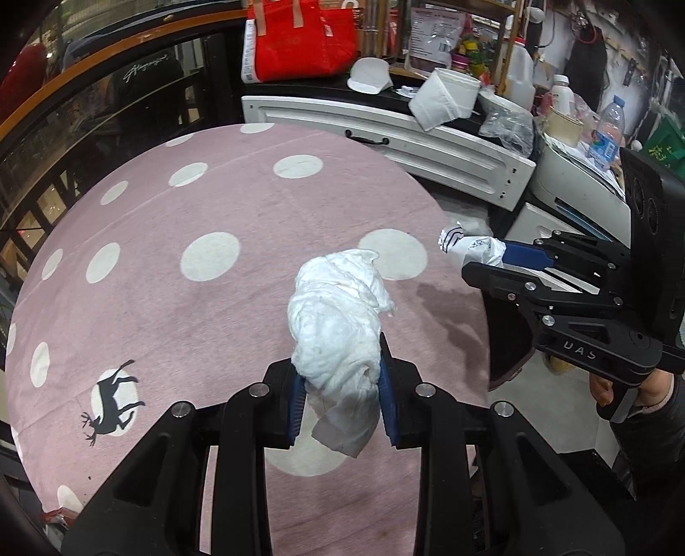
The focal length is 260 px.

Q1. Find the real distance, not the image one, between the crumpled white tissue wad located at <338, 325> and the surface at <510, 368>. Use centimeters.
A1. I get 39.3 cm.

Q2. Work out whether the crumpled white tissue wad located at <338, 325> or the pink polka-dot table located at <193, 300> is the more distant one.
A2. Farther: the pink polka-dot table

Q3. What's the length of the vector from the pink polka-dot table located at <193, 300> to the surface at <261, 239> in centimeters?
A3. roughly 9.4 cm

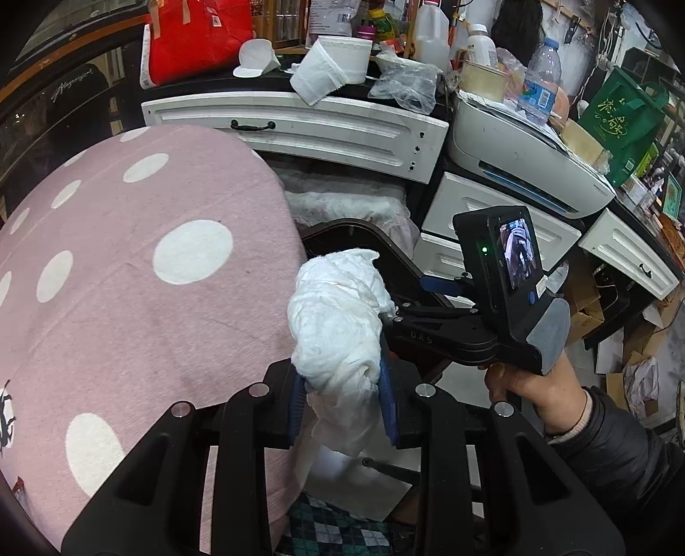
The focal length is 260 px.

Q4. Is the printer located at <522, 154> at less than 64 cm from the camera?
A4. yes

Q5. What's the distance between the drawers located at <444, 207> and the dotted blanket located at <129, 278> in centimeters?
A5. Just about 57.6 cm.

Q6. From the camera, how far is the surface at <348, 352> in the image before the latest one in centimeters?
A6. That's 9.4 cm.

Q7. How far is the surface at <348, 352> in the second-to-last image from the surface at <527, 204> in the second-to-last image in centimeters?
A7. Around 63.6 cm.

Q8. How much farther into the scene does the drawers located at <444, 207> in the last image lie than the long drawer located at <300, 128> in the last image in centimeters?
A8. That's about 8.2 cm.

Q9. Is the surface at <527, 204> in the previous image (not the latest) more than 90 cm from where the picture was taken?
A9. no

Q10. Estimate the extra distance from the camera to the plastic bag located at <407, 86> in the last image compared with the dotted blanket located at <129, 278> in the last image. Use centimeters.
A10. Around 17.5 cm, I think.

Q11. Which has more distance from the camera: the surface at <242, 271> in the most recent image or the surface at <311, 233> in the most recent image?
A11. The surface at <311, 233> in the most recent image lies farther out.

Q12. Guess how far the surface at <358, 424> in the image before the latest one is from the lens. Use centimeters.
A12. 9.8 cm.

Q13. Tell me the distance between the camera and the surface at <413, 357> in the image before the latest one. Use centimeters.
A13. Roughly 19.8 cm from the viewpoint.

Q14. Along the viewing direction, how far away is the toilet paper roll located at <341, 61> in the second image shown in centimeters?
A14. About 34.3 cm from the camera.

